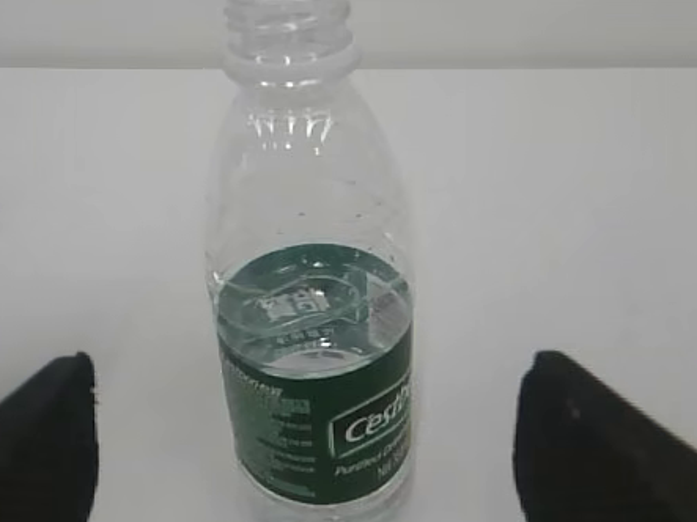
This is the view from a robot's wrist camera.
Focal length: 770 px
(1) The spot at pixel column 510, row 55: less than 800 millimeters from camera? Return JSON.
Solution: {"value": true}
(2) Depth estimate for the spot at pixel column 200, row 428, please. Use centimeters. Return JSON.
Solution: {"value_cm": 29.3}
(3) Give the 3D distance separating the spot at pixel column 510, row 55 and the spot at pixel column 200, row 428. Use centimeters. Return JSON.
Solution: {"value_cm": 35.9}
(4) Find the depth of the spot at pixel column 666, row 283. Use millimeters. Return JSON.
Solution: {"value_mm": 347}
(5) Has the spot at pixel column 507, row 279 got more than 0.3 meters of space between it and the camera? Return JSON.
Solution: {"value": true}
